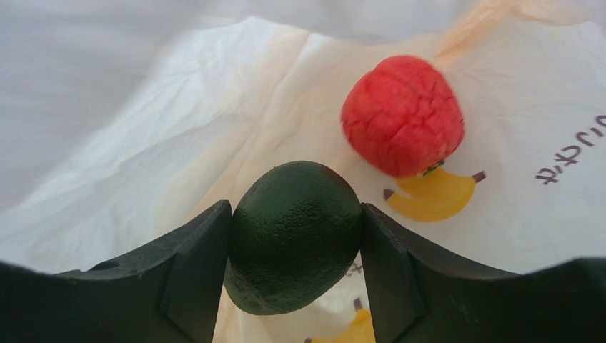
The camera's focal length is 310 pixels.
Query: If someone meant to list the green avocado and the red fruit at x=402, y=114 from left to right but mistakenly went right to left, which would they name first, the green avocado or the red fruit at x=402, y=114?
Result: The red fruit.
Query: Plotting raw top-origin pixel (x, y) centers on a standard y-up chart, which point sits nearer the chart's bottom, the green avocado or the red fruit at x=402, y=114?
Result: The red fruit.
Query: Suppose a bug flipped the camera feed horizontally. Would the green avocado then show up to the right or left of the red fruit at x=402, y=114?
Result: Right.
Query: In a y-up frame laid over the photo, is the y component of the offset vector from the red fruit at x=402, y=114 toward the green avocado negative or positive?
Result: Negative.
